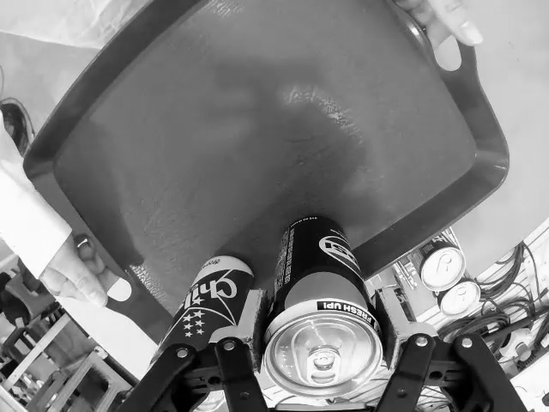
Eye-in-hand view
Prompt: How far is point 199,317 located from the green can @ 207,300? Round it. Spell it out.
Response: Two centimetres

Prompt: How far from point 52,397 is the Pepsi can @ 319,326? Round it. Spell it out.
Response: Two hundred eighty-one centimetres

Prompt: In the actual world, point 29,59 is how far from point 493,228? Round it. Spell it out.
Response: Two hundred eight centimetres

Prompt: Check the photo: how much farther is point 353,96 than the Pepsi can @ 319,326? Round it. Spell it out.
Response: Twelve centimetres

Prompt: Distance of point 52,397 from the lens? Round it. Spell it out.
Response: One hundred seventy-one centimetres

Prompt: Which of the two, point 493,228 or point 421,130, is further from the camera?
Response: Point 493,228

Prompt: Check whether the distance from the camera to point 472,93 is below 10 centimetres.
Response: No

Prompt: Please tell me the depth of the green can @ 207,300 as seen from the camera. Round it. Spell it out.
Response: Twenty-two centimetres

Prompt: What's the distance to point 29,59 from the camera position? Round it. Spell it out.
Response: One hundred twenty centimetres

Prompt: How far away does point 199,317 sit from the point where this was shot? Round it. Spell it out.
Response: Twenty centimetres

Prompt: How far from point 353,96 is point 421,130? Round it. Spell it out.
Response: Six centimetres

